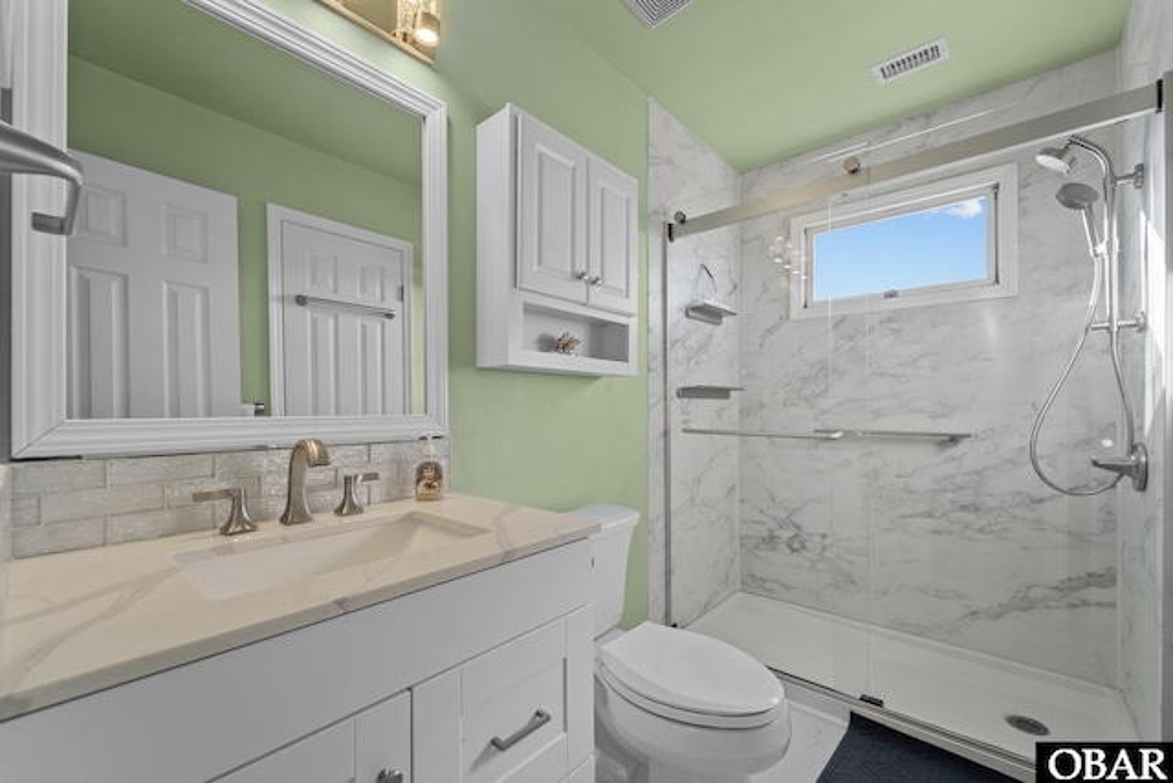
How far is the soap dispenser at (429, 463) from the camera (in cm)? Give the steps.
Opposite edges: (429, 434), (428, 501)
Physical size ~ 17.1 cm
Size in the image = sqrt((429 - 428)**2 + (501 - 434)**2) = 67 px
Focal length ~ 500 px
Distance from the camera = focal length * physical size / size in the image = 500 * 17.1 / 67 = 127.6 cm
